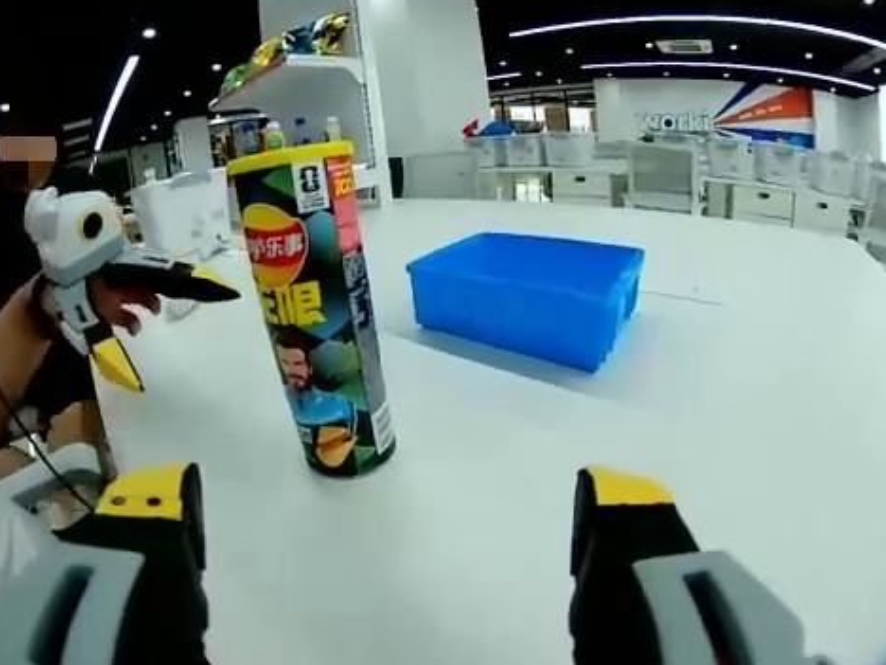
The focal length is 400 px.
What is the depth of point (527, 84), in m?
5.072
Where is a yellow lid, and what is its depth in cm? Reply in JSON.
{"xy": [320, 150], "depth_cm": 18.3}
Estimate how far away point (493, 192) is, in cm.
268.2
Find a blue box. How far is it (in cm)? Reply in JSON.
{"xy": [551, 298], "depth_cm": 32.1}
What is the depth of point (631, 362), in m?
0.318
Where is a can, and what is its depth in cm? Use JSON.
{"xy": [294, 192], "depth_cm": 18.4}
